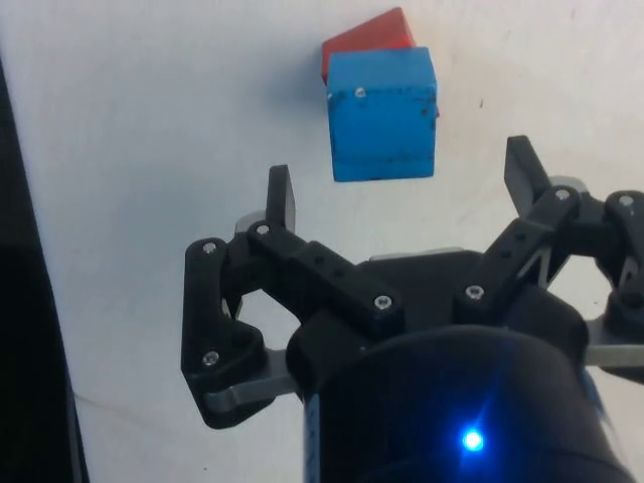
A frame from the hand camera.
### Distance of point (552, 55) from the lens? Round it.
Around 14 inches.

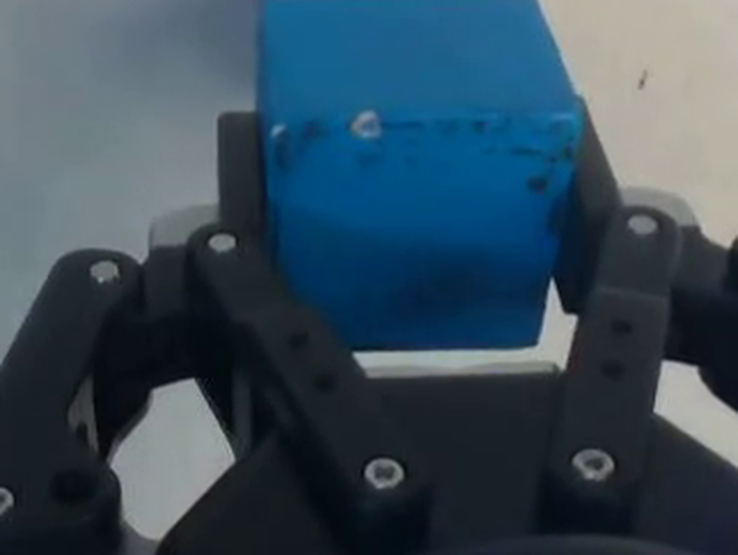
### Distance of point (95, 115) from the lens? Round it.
Around 14 inches.

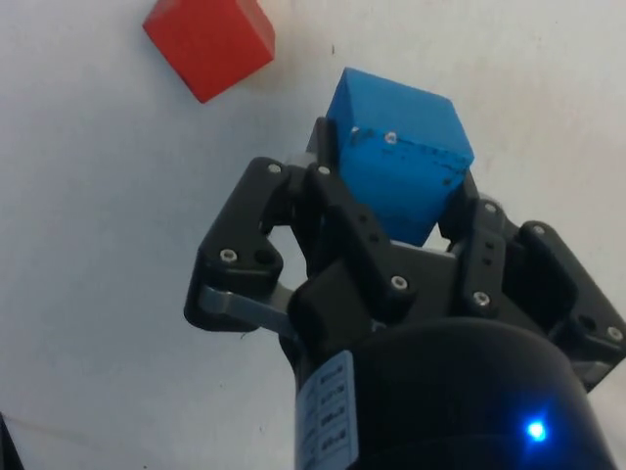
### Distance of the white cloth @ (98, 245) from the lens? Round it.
Around 17 inches.

